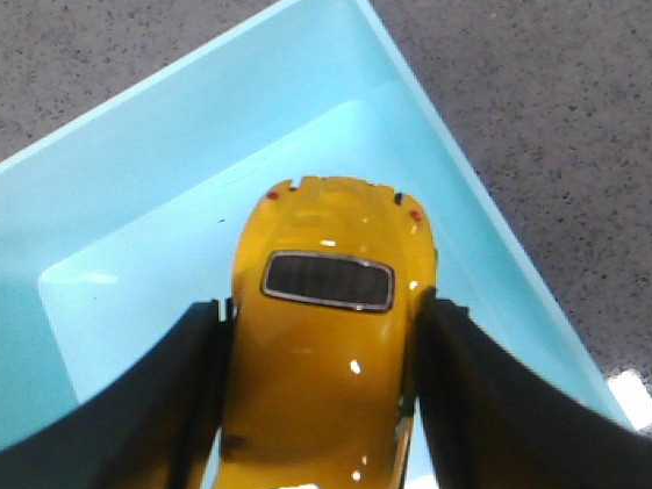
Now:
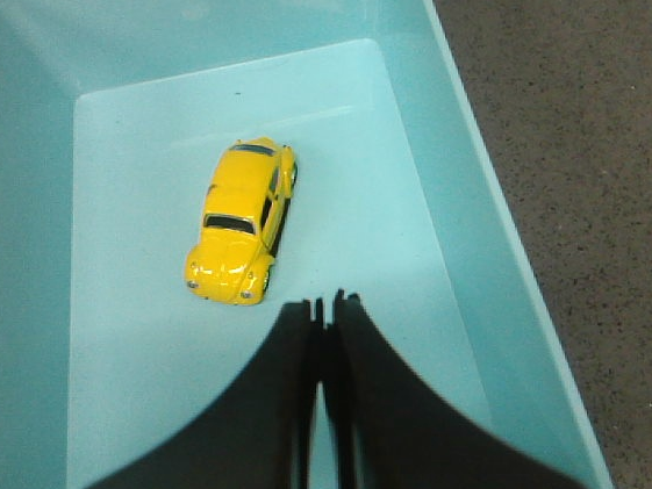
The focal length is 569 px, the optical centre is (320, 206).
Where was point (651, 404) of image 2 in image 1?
out of view
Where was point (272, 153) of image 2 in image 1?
hidden
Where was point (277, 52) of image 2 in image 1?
[250, 152]
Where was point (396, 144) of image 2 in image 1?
hidden
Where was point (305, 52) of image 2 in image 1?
[283, 140]
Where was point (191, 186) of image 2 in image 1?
hidden
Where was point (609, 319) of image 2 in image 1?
out of view
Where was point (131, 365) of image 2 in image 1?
out of view
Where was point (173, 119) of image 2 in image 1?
[158, 275]
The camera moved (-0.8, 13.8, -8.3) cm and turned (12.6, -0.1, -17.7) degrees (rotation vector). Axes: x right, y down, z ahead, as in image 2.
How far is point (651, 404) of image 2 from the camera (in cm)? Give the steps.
In image 1: out of view, so can't triangulate
Estimated depth ~ 28.8 cm
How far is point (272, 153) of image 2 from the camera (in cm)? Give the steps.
In image 1: hidden, so can't triangulate
Estimated depth ~ 33.1 cm
